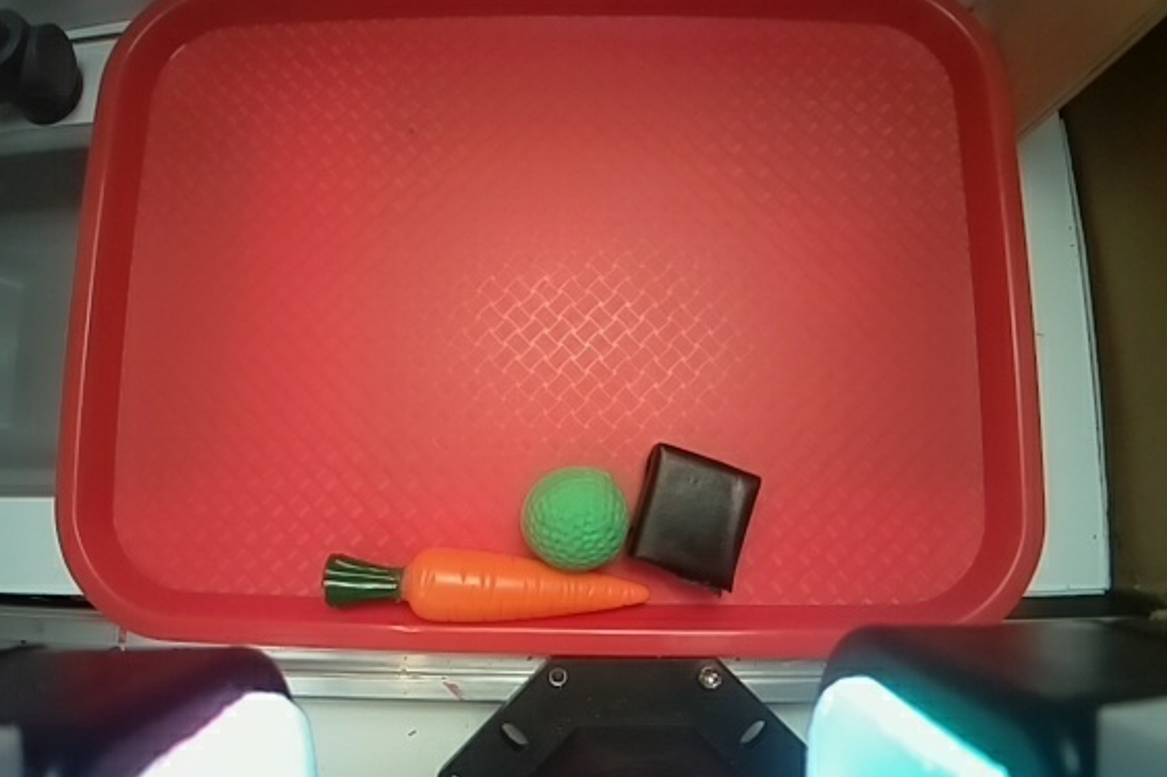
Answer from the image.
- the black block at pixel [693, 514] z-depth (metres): 0.271
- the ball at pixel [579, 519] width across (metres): 0.043
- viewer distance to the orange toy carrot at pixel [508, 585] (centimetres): 26.7
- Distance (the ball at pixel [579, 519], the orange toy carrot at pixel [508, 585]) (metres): 0.038
